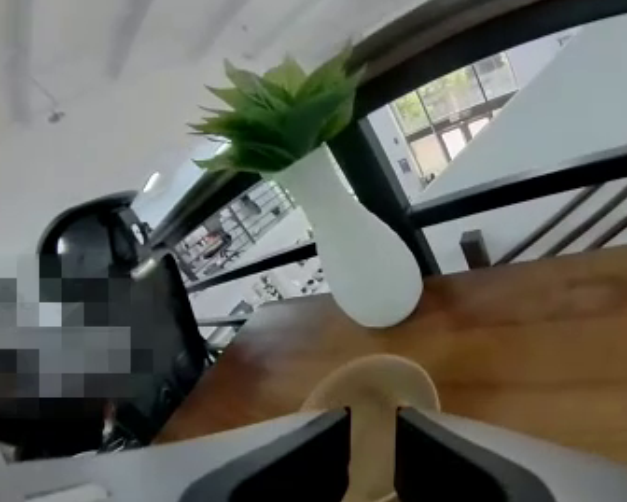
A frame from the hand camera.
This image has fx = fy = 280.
Pixel (418,292) lies at roughly 0.30 meters from the camera.
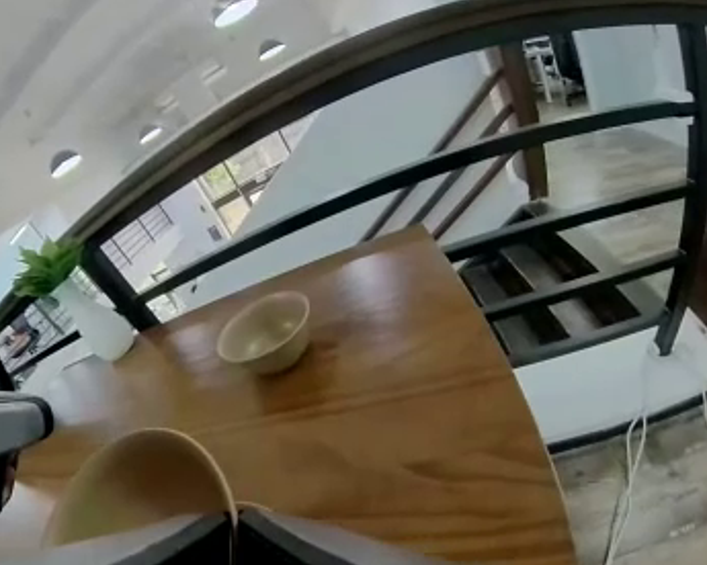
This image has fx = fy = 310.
Pixel (373,406) lies at roughly 0.26 meters from the camera.
